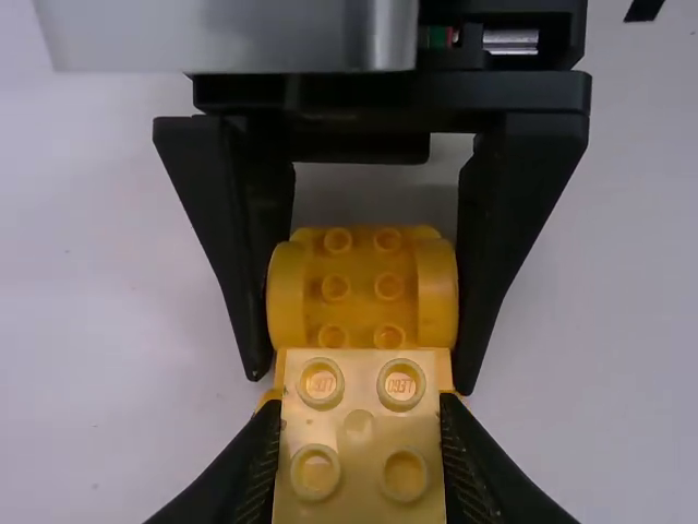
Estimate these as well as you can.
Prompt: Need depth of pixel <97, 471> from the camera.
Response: 13.4 centimeters

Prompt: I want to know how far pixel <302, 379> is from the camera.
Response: 8.7 centimeters

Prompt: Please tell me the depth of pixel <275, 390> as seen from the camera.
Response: 9.0 centimeters

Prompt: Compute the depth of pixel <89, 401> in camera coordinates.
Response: 14.3 centimeters

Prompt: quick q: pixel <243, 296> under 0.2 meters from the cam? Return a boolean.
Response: true

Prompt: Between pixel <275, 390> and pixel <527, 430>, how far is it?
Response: 8.5 centimeters

